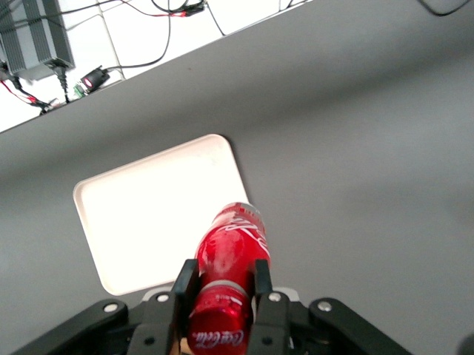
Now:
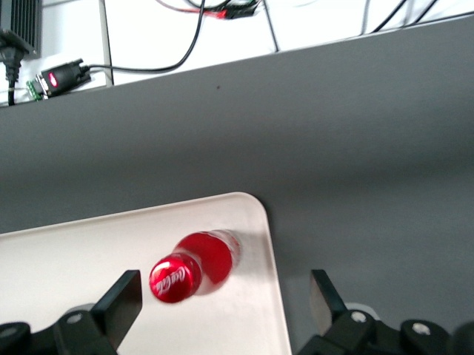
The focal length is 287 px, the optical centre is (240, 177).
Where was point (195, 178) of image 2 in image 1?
[185, 130]
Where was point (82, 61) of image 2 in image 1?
[102, 66]
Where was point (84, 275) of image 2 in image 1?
[136, 195]
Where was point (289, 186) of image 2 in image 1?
[241, 125]
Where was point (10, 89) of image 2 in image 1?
[65, 93]
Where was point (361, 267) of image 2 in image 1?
[288, 167]
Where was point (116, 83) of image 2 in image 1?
[126, 78]
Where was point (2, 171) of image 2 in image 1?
[75, 144]
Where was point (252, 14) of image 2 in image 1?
[202, 10]
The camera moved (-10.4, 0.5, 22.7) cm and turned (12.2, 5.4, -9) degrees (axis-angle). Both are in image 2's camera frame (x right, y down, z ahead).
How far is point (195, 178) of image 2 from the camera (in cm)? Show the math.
Same point in image 1: (185, 130)
Lens distortion: small
Without the rotation = (185, 130) rotated by (-12.2, -5.4, 9) degrees = (161, 181)
Disparity in x = 161 − 195 = -34 px
Pixels from centre = 161 − 240 = -79 px
Depth = (focal length × move right − pixels from centre × move ahead) ÷ disparity = (287 × (-10.4) − (-79) × 22.7) ÷ (-34) = (-2984.8 − (-1793.3)) ÷ (-34) = -1191.5 ÷ (-34) = 35.0 cm
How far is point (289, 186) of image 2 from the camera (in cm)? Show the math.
Same point in image 1: (241, 125)
Lens distortion: small
Without the rotation = (241, 125) rotated by (-12.2, -5.4, 9) degrees = (217, 185)
Disparity in x = 217 − 289 = -72 px
Pixels from centre = 217 − 240 = -23 px
Depth = (focal length × move right − pixels from centre × move ahead) ÷ disparity = (287 × (-10.4) − (-23) × 22.7) ÷ (-72) = (-2984.8 − (-522.1)) ÷ (-72) = -2462.7 ÷ (-72) = 34.2 cm
